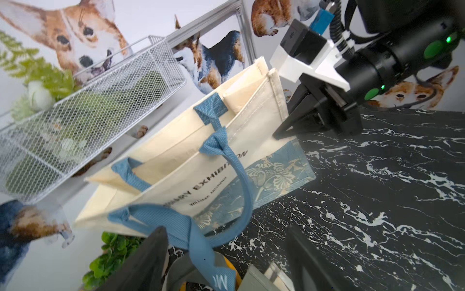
fingertip-to-blue handle @ [209, 111] lateral offset: left by 2 cm
approach-axis distance from the jaw tips to the blue handle @ [209, 111]: 13 cm
the blue handle @ [209, 111] up/down offset (gripper frame): up by 3 cm
